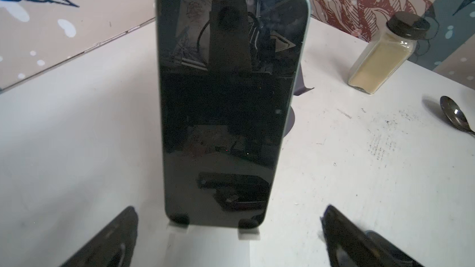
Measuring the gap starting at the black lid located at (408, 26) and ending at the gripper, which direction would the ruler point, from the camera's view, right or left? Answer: left
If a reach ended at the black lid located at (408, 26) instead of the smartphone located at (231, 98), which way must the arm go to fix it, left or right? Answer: left
